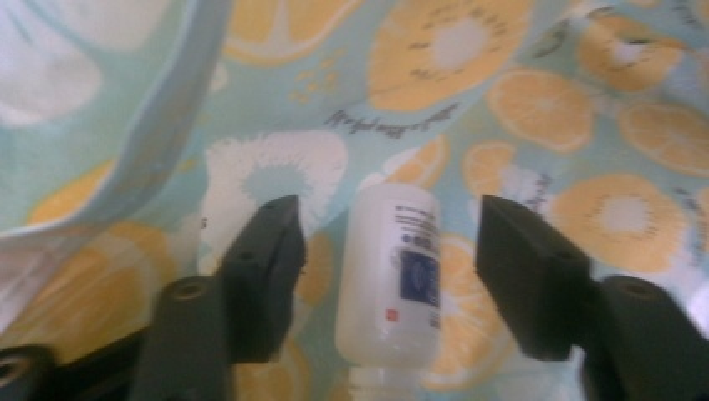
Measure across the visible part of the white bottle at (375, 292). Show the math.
True size ~ 2.8 cm
Opposite edges: (341, 292), (437, 292)
Size in pixels = 437 - 341 = 96 px
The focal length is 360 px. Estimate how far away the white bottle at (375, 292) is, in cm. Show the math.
Depth = focal length * true size / size in pixels = 360 * 2.8 / 96 = 10.5 cm
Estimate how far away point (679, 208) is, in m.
0.138
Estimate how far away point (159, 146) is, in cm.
12.9
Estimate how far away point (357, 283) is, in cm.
10.5
